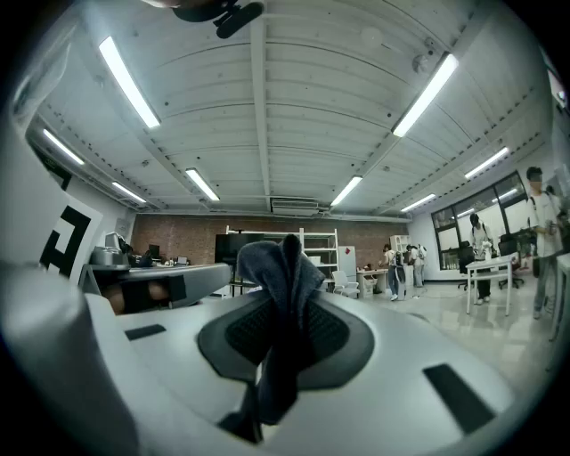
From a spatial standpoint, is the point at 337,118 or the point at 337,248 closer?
the point at 337,118

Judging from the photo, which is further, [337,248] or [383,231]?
[383,231]

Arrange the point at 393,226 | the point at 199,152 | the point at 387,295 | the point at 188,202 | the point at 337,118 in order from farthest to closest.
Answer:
the point at 393,226, the point at 188,202, the point at 387,295, the point at 199,152, the point at 337,118

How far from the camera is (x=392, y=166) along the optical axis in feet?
7.65

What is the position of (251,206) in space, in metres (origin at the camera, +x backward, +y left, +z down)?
(-4.260, 1.197, -0.603)

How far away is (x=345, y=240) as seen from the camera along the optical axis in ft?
14.36

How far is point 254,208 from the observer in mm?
4365

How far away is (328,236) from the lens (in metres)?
4.07

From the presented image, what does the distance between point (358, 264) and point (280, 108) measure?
471.3 cm

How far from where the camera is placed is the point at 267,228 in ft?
13.96

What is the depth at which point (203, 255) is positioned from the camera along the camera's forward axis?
385.3 cm

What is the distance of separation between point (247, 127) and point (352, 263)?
3.98 meters

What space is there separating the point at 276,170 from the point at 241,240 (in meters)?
1.72

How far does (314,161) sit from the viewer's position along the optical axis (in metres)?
2.44

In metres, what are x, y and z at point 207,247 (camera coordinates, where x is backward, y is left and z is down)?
(-3.925, 2.622, 0.723)

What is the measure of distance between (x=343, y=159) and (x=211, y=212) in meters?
4.10

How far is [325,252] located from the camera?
414.0cm
